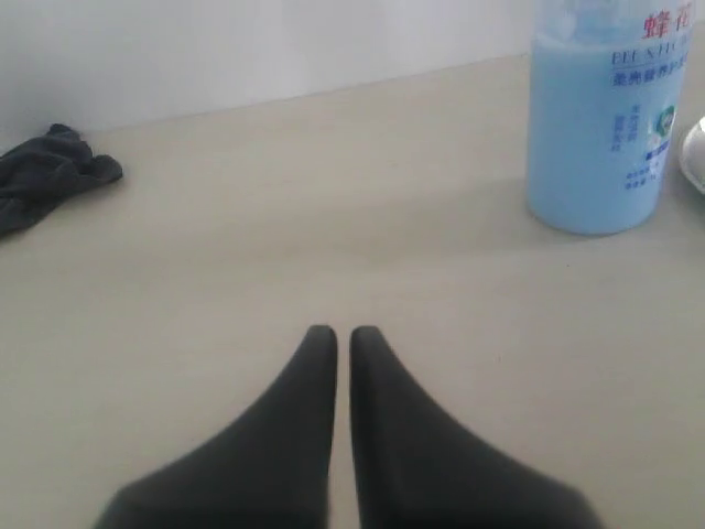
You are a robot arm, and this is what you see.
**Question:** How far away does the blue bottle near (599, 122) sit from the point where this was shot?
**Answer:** 327 mm.

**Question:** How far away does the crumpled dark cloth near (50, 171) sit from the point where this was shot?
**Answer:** 564 mm.

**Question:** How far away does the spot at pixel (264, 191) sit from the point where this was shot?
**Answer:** 507 mm.

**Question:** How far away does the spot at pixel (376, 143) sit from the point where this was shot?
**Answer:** 540 mm.

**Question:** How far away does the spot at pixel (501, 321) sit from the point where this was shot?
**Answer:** 329 mm.

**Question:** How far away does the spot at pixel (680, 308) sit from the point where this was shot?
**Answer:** 313 mm.

